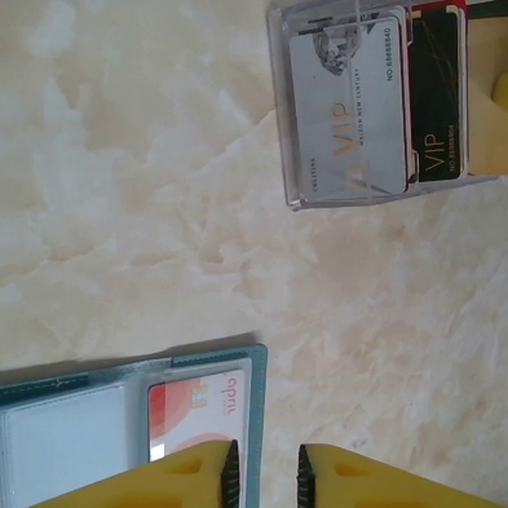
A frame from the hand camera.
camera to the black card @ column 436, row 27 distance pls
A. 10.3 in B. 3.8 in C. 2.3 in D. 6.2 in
A

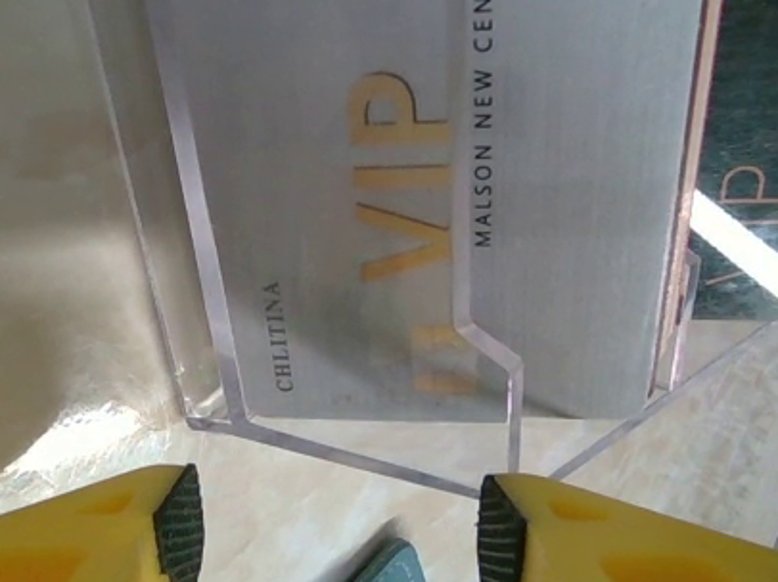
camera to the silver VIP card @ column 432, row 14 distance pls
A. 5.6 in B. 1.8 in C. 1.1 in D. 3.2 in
D

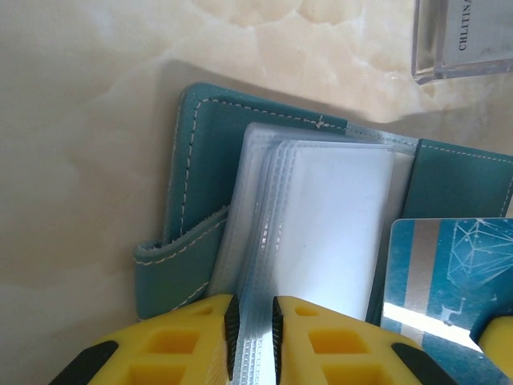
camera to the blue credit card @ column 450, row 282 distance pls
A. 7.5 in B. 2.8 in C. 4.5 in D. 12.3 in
C

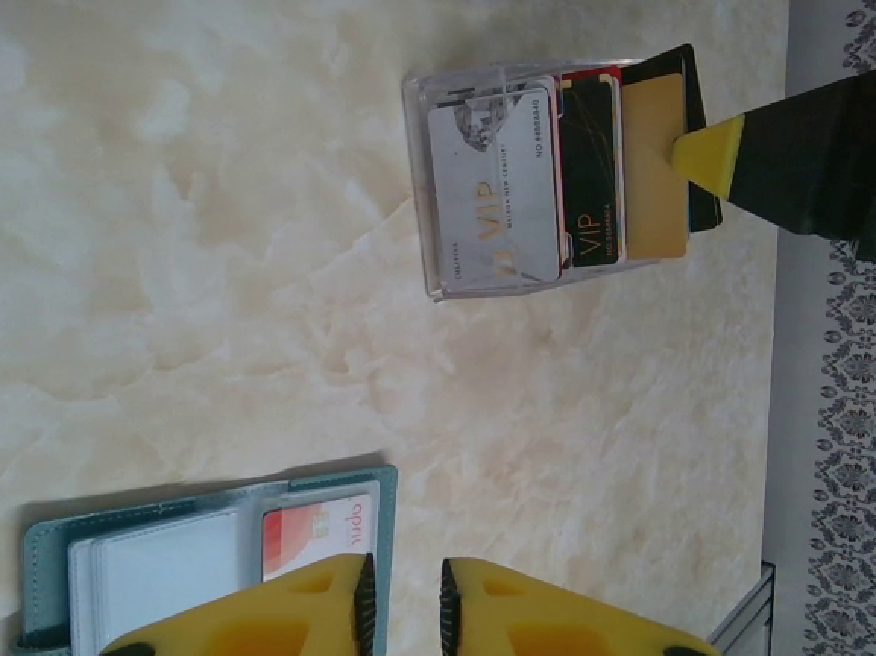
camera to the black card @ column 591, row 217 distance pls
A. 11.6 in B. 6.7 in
A

